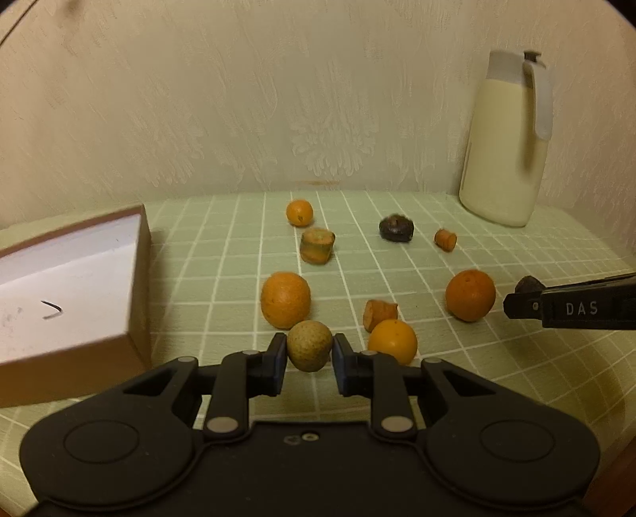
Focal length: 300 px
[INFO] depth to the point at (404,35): 330 millimeters
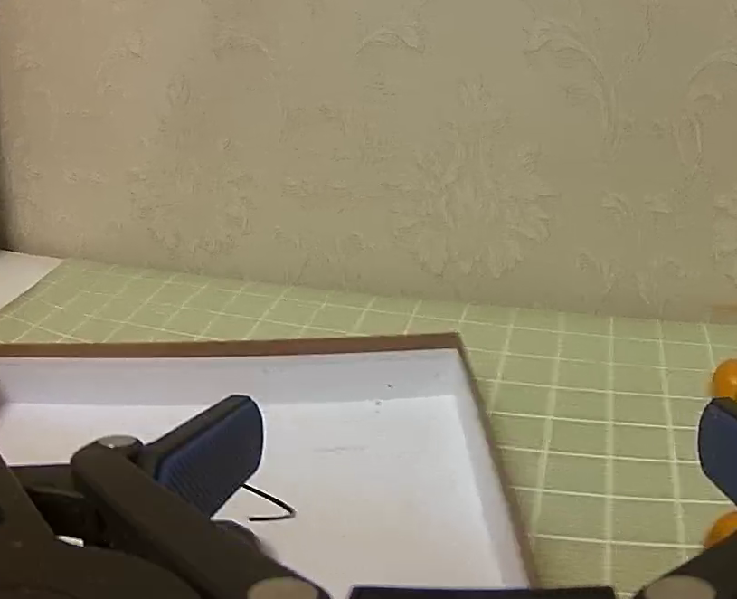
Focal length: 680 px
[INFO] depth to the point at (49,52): 602 millimeters
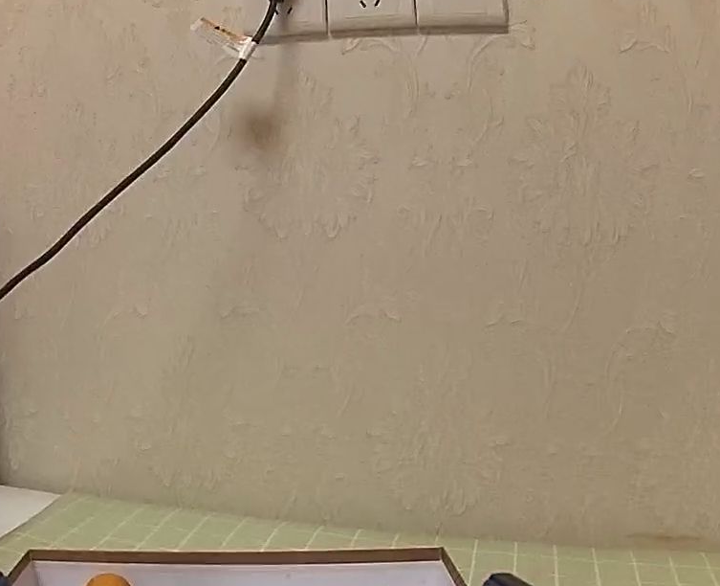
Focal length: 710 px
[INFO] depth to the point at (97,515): 666 millimeters
